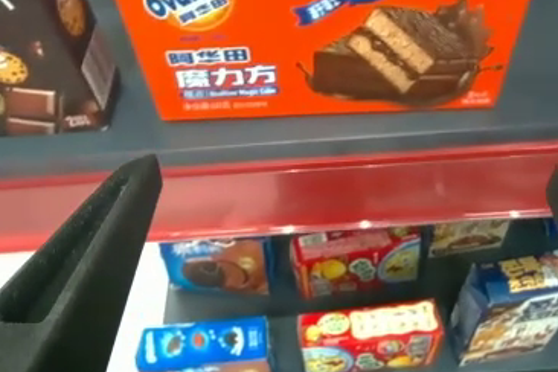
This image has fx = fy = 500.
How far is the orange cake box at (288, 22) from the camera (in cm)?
21.4
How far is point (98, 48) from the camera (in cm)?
24.9
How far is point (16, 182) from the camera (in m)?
0.249
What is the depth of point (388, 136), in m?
0.246
